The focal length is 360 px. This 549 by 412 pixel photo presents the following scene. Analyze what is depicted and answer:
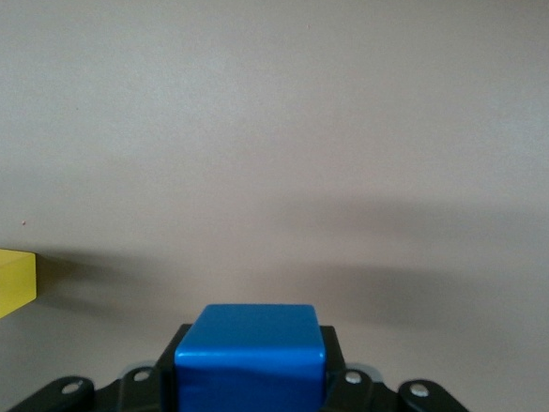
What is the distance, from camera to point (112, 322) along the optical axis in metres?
0.371

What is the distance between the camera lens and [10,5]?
1.086 feet

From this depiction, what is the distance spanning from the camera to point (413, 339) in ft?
1.133

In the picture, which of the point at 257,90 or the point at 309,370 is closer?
the point at 309,370

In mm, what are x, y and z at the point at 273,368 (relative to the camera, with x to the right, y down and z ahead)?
(0, 54, 119)

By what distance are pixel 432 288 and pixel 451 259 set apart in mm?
33

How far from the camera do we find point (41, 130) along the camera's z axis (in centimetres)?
34.6

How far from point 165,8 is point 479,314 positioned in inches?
15.74

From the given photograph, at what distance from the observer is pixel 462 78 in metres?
0.306

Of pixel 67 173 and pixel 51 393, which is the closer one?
pixel 51 393

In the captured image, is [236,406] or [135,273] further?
[135,273]

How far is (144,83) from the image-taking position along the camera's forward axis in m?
0.331

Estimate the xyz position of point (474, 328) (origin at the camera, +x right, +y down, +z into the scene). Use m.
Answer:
(0.192, 0.118, 0.339)

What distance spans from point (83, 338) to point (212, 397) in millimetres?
321

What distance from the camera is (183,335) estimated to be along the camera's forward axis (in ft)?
0.472

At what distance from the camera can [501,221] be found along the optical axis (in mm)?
321

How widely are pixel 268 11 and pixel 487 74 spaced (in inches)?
7.64
